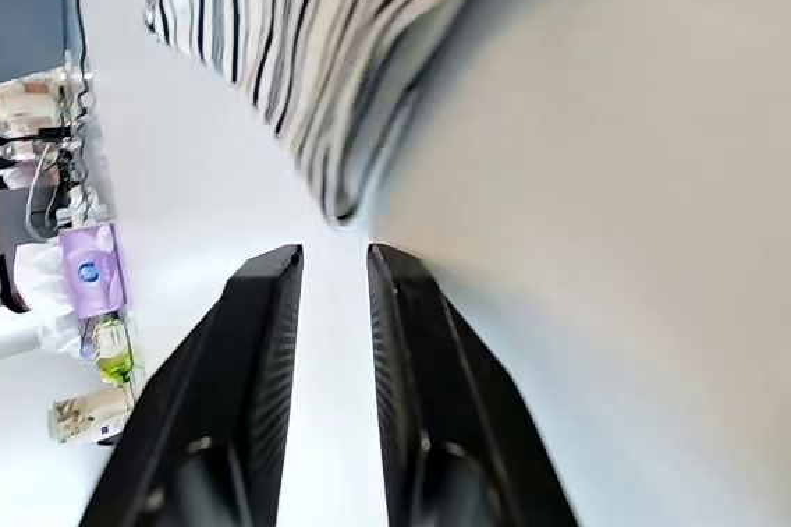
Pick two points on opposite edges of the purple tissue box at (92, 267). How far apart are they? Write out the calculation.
True span ≈ 12.4 cm
Endpoints: (85, 228), (101, 314)
Span in the image = √((101 − 85)² + (314 − 228)²) = 87 px
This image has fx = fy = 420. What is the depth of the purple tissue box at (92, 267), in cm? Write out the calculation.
Depth = focal length × true span ÷ span in the image = 420 × 12.4 ÷ 87 = 59.9 cm
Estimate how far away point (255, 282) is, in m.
0.07
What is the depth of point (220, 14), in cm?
13.9
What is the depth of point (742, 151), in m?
0.05
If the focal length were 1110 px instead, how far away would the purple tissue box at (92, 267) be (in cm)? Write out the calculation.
Depth = focal length × true span ÷ span in the image = 1110 × 12.4 ÷ 87 = 158.2 cm
